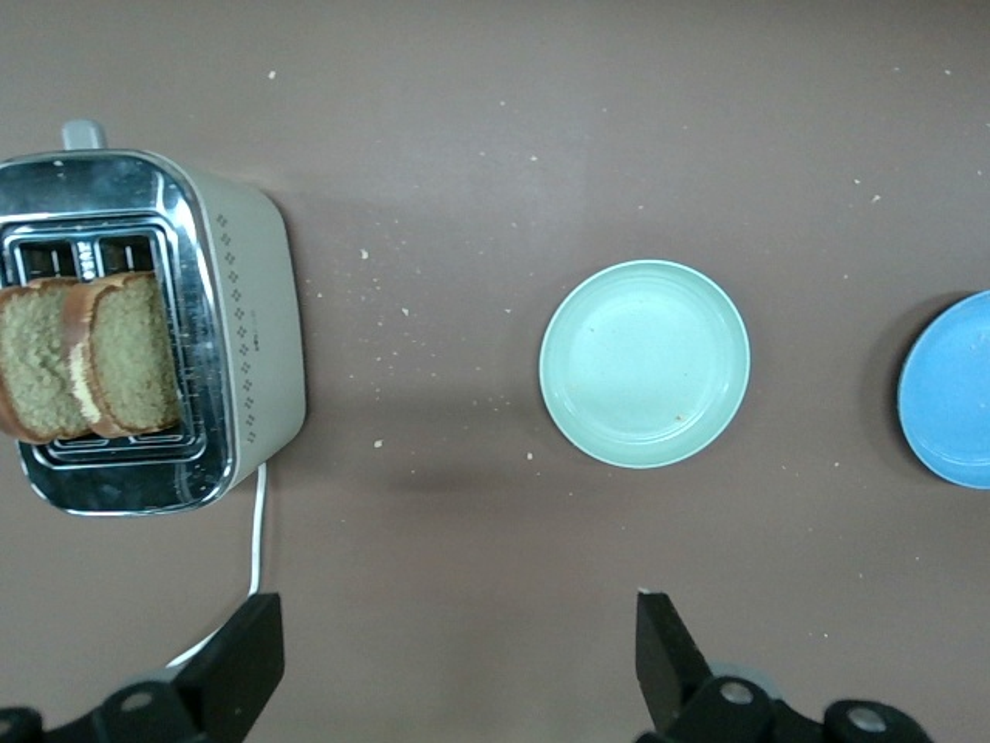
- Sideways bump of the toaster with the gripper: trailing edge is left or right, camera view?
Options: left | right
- right
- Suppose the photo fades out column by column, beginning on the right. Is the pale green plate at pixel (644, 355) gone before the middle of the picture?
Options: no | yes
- yes
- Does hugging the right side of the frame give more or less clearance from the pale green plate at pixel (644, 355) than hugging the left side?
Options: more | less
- less
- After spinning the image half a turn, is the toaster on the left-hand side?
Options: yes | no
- no
